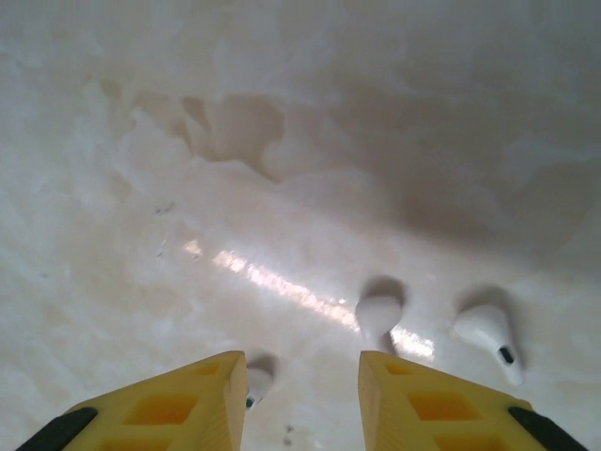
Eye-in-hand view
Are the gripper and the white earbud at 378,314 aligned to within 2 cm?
Nope.

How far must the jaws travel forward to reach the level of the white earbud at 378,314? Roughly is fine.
4 cm.

